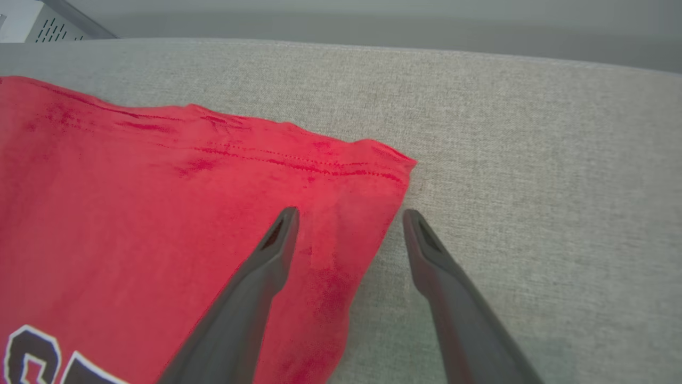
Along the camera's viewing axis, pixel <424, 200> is 5 inches out.
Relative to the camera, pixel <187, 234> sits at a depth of 6 inches.
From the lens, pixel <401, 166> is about 5 inches away.
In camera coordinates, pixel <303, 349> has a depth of 5 inches.
